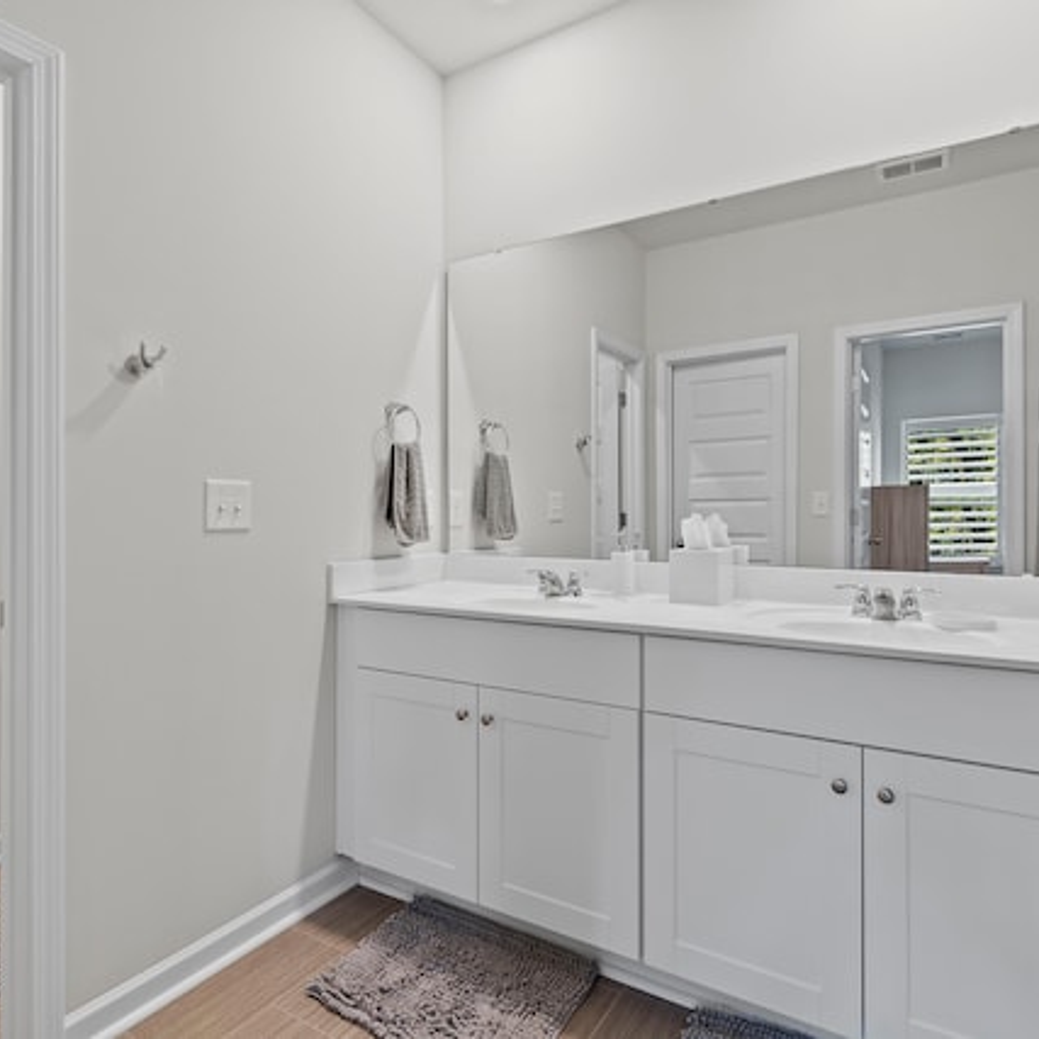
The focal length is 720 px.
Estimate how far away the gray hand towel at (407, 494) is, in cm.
226.4
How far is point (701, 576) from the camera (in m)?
1.912
